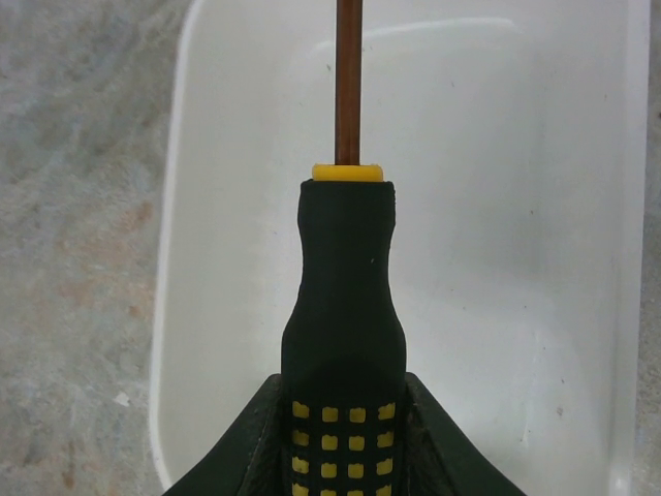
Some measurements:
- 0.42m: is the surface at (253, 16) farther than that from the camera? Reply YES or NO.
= NO.
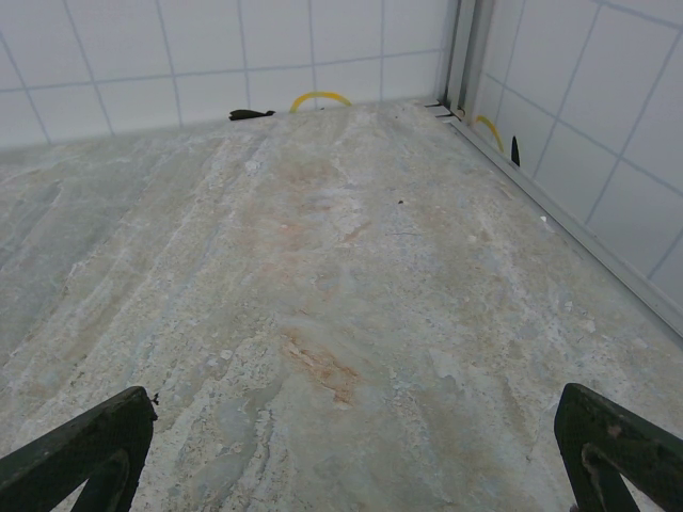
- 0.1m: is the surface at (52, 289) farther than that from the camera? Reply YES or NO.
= YES.
